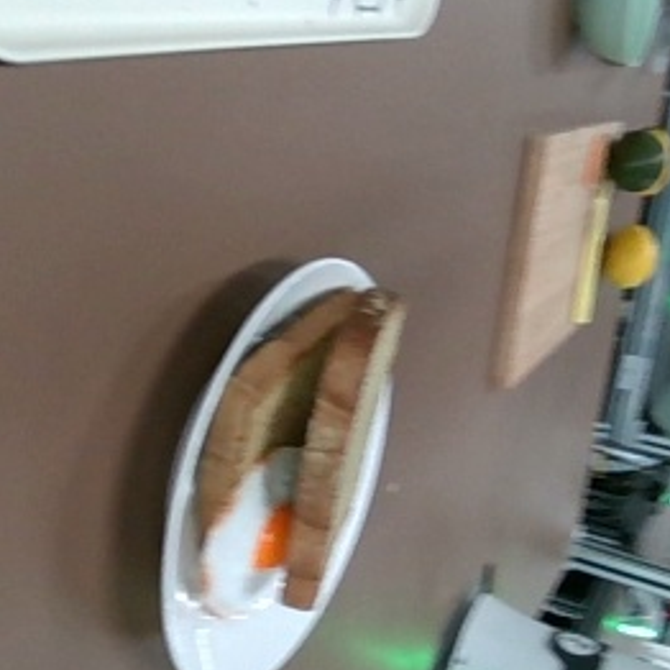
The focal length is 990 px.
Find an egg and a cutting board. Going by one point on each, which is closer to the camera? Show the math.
Egg: at (246, 545), depth ≈ 45.7 cm
Cutting board: at (563, 162), depth ≈ 92.8 cm
Compare the depths: 45.7 < 92.8
Answer: egg
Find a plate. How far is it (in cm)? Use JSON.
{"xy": [228, 658], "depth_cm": 49.6}
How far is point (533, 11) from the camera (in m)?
0.785
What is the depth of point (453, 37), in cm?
64.5
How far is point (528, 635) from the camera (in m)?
1.033
